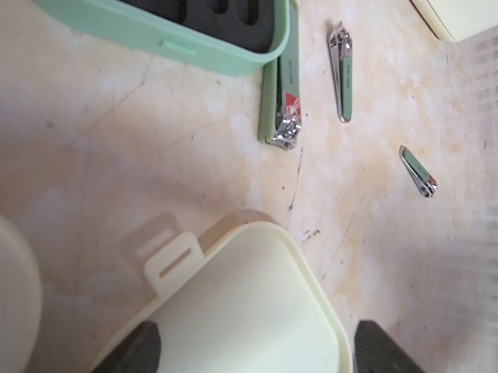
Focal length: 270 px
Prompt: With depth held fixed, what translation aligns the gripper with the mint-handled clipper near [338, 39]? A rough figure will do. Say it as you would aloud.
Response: two inches right, three inches up

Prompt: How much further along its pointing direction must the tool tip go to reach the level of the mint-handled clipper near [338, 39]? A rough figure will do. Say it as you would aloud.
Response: five inches

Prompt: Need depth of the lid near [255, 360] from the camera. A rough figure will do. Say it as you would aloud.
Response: five inches

